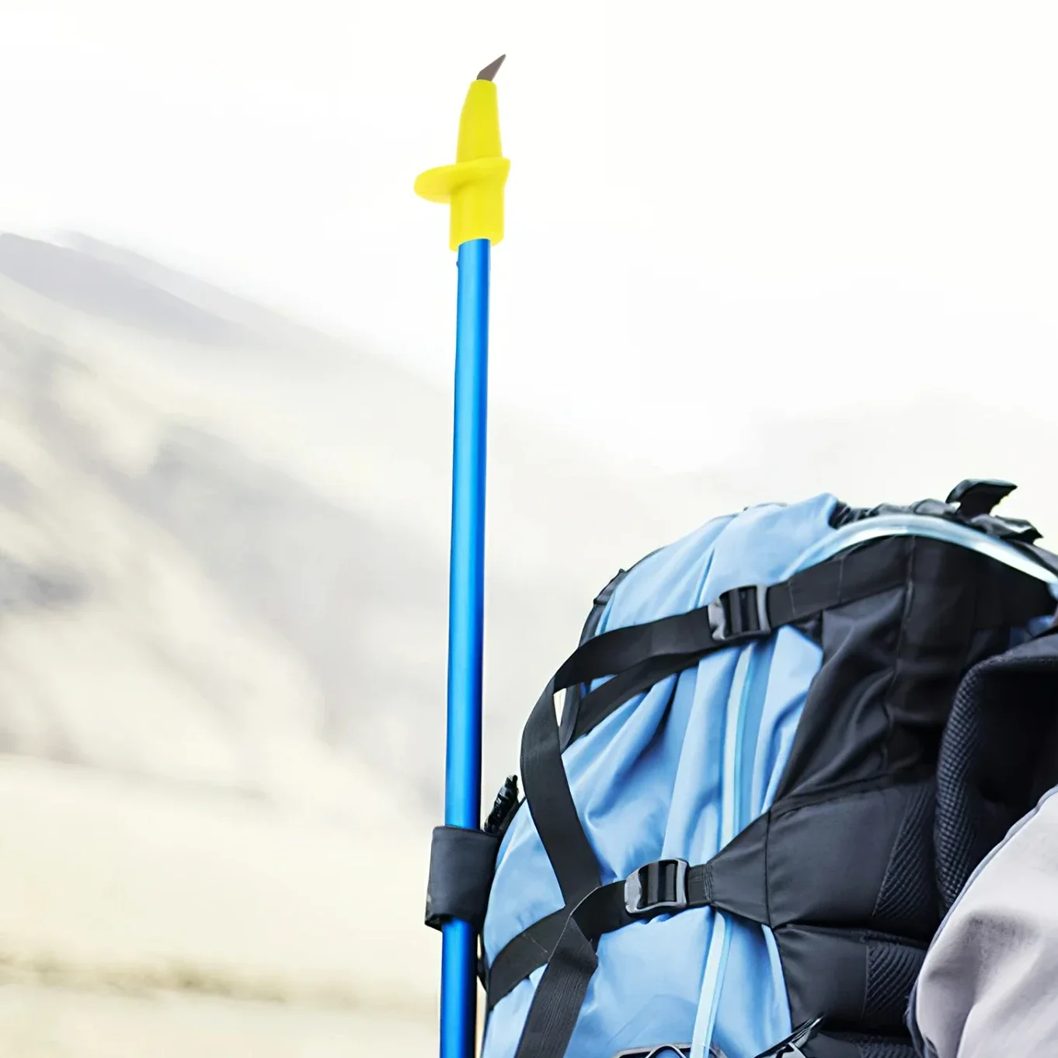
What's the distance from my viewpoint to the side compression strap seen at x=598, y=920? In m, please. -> 0.86
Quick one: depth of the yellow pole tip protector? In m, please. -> 1.10
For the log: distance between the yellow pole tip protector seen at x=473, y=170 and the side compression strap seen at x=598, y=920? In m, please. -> 0.45
